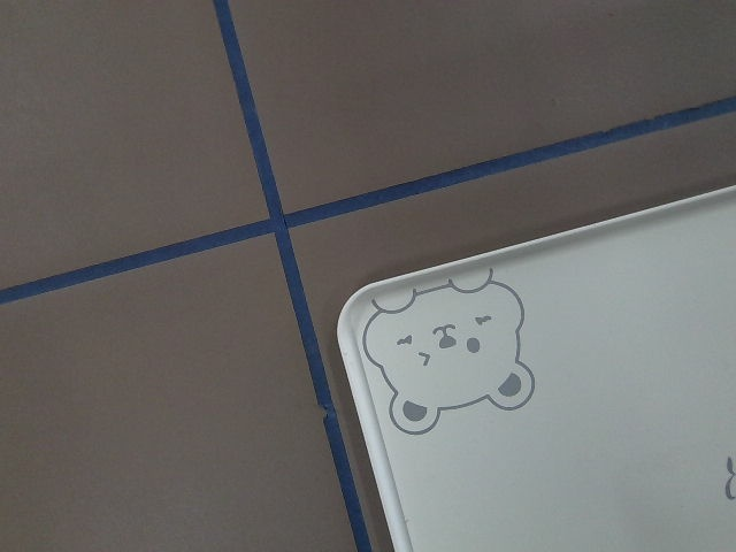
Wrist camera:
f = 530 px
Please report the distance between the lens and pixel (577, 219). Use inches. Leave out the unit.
14.6

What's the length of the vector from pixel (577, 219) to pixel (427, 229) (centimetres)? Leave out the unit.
10.4

